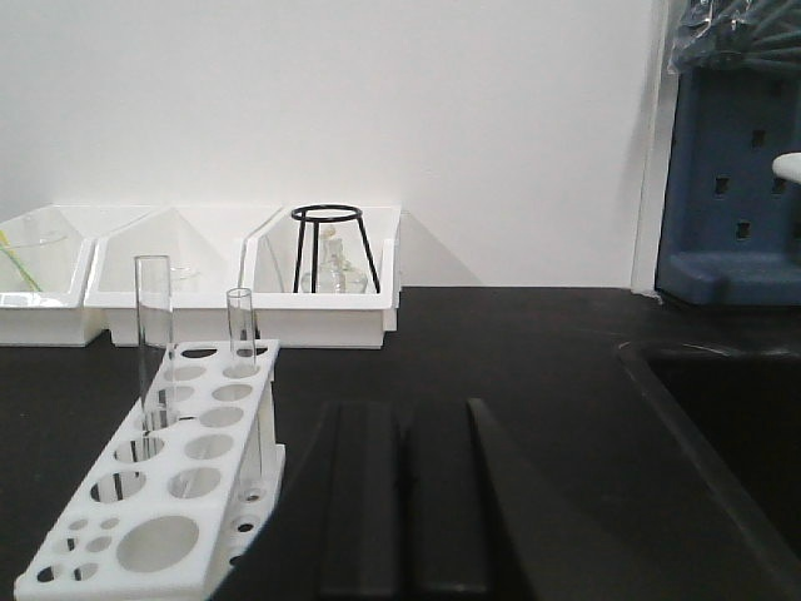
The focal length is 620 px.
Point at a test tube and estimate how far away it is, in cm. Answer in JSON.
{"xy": [154, 303], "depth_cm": 32.5}
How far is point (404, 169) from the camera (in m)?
0.818
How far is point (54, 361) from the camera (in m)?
0.637
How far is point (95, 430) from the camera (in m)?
0.509
